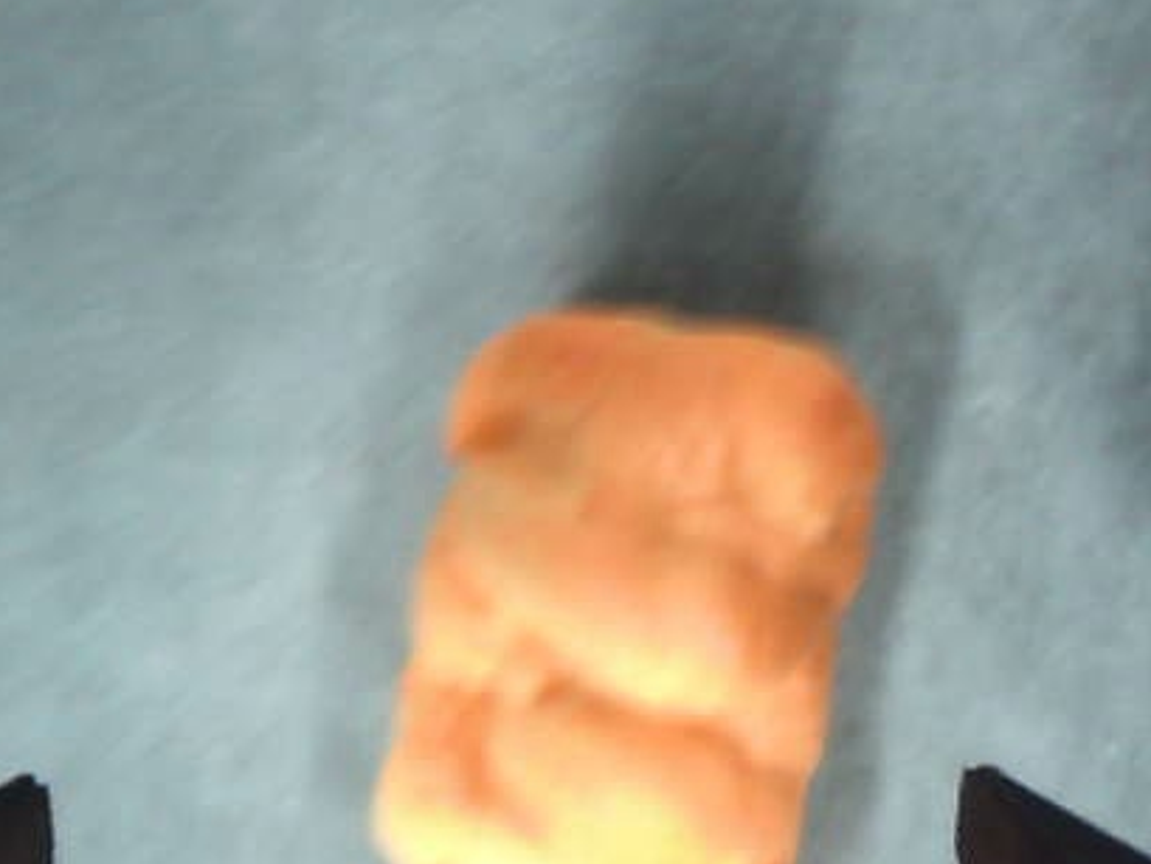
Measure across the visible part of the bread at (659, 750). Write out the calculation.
Physical size: about 5.6 cm
Endpoints: (394, 702), (812, 779)
Size in the image = sqrt((812 - 394)^2 + (779 - 702)^2) = 425 px
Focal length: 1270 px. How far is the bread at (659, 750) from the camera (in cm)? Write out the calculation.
Distance = focal length * physical size / size in the image = 1270 * 5.6 / 425 = 16.7 cm
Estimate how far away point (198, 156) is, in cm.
20.8
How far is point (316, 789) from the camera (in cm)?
21.4
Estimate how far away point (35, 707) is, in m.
0.23
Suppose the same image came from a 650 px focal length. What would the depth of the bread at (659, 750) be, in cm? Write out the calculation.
Distance = focal length * physical size / size in the image = 650 * 5.6 / 425 = 8.6 cm
